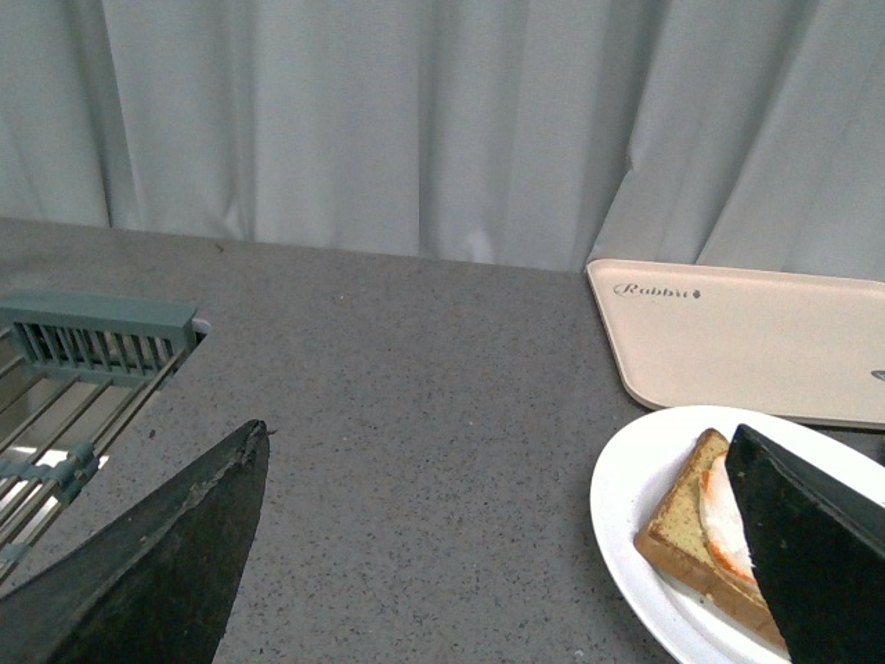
What 3D move, in the hand's own frame, puts the fingertips on the plate seen at 638,466 in m? 0.123m right, 0.194m down, 0.201m forward
